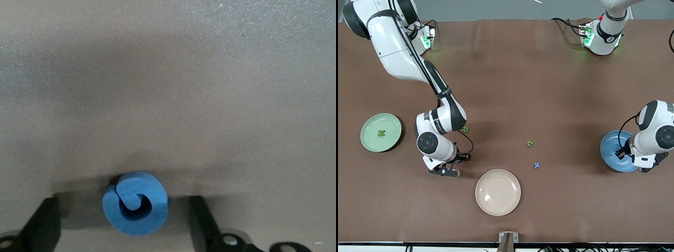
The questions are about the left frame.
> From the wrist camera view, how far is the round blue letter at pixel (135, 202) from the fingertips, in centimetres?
2.3 centimetres.
